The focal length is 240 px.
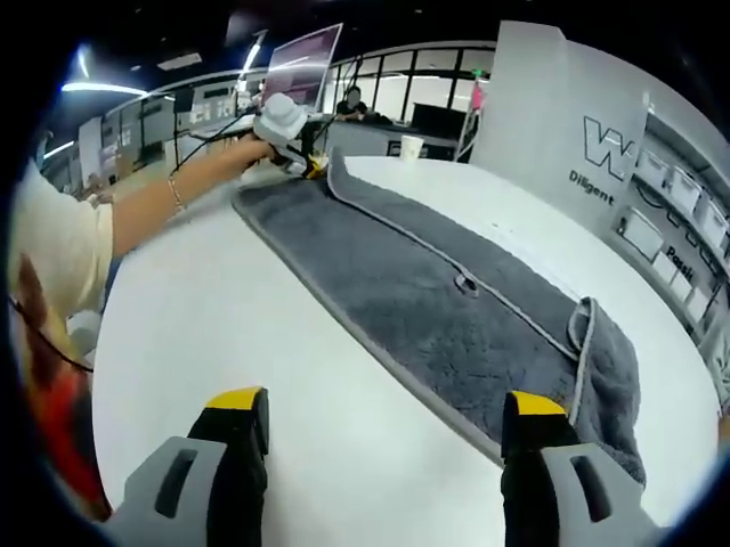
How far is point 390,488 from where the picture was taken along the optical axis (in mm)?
98

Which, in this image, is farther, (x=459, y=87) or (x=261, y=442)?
(x=459, y=87)

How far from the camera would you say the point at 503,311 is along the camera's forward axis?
0.703 ft

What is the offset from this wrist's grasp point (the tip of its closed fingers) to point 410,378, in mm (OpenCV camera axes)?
(10, 9, 27)

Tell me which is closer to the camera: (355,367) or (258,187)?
(355,367)

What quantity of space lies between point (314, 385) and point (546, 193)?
2706mm

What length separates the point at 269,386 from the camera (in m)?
0.135

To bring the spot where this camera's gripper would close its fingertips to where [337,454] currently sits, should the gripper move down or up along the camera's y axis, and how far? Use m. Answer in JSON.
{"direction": "down", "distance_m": 0.040}

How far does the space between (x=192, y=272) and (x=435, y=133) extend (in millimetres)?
2867

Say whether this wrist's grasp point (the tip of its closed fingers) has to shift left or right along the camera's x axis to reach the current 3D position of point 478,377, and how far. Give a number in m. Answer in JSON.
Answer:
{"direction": "right", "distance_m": 0.062}

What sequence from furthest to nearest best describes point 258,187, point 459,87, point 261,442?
point 459,87 → point 258,187 → point 261,442

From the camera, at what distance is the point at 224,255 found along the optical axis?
228mm

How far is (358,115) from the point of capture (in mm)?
2391

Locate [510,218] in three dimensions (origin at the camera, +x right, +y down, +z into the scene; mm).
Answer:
(285, -142, 452)

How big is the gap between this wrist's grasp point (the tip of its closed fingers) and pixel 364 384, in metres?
0.031

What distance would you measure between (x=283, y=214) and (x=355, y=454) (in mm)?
290

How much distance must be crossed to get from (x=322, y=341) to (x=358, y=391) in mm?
47

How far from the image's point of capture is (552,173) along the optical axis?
1.788m

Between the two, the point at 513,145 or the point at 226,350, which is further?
the point at 513,145

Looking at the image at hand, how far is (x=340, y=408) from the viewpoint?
13.3 cm

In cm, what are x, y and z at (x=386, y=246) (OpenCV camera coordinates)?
(0.9, -4.2, 27.1)

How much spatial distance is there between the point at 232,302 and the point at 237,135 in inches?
14.76

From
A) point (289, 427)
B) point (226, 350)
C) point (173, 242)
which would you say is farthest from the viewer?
point (173, 242)

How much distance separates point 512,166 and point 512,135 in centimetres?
36.2

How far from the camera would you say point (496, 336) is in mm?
189

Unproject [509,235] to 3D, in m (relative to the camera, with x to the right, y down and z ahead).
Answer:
(0.230, -0.086, 0.375)

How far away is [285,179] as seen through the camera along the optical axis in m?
0.428
